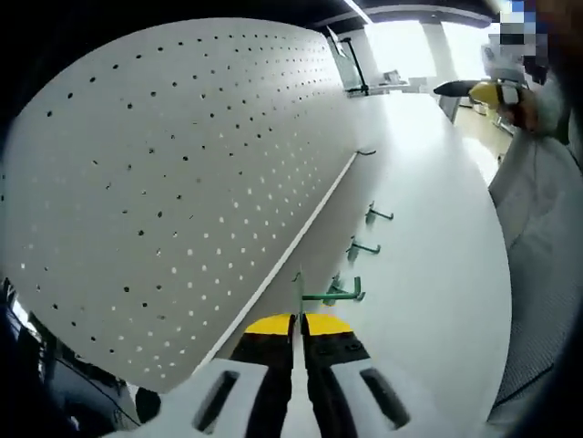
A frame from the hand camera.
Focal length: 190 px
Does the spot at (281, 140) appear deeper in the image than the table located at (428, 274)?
yes
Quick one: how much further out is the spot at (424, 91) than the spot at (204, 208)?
1972 millimeters
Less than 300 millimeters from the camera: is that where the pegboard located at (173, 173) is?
yes
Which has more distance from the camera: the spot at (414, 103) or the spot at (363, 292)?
the spot at (414, 103)
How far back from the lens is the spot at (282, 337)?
78 millimeters
